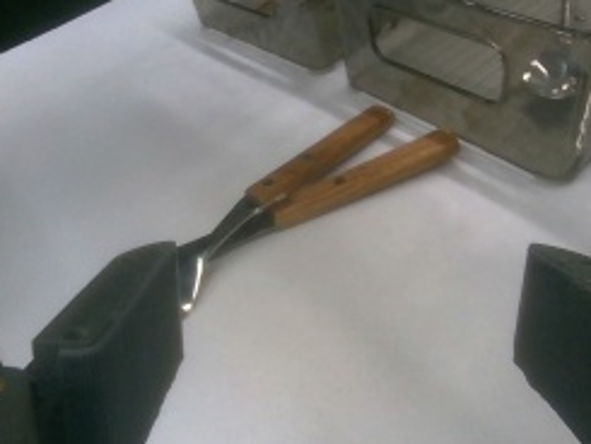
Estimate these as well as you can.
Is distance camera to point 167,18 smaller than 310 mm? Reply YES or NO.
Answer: NO
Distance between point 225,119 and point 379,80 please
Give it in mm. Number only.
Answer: 101
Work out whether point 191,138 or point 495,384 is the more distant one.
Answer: point 191,138
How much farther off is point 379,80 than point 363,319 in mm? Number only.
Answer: 83
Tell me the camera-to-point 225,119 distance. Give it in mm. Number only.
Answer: 336
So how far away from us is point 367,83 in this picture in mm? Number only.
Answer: 311
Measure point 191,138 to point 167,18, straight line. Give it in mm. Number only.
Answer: 183
